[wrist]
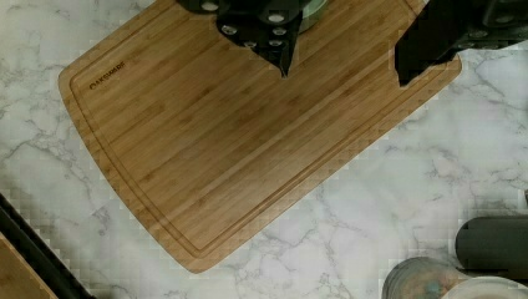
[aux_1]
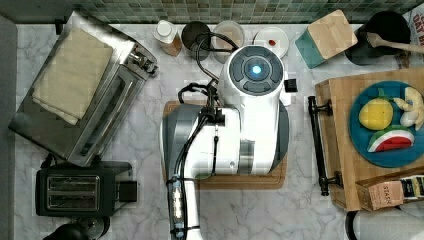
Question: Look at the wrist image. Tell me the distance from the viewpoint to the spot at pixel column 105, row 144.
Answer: 0.449 m.

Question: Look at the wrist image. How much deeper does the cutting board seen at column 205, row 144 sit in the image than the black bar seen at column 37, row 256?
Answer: 0.087 m.

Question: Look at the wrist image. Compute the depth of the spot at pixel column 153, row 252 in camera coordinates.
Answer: 0.448 m.

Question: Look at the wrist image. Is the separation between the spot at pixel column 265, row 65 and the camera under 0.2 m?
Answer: No.

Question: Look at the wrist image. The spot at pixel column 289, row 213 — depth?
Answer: 0.450 m.

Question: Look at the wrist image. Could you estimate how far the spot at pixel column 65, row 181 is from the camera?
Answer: 0.460 m.

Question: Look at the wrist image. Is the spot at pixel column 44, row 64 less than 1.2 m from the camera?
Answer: Yes.

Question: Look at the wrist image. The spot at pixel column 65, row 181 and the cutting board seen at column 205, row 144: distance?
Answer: 0.175 m.

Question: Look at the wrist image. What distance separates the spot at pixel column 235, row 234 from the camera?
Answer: 0.435 m.

